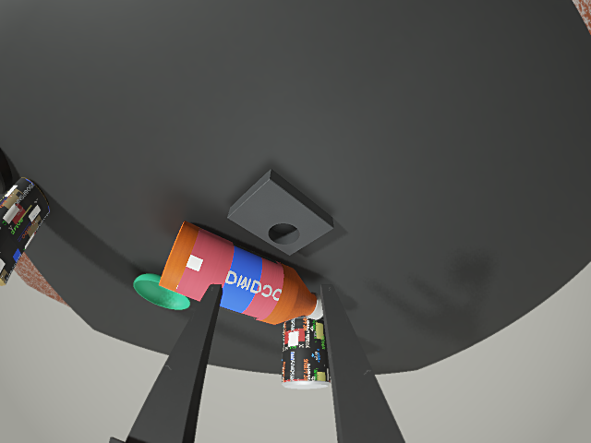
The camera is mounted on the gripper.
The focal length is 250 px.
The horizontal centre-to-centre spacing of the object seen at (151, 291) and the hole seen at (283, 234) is 211 millimeters.
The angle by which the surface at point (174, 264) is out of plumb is 45 degrees.
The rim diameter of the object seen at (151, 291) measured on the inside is 80 millimeters.
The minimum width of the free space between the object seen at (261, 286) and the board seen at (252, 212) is 14 millimeters.
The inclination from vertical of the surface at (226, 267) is 19 degrees.
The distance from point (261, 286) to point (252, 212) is 66 millimeters.
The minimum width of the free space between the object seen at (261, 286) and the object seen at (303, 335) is 85 millimeters.
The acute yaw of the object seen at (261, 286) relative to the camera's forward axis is 54 degrees.
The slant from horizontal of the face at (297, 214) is 0 degrees.
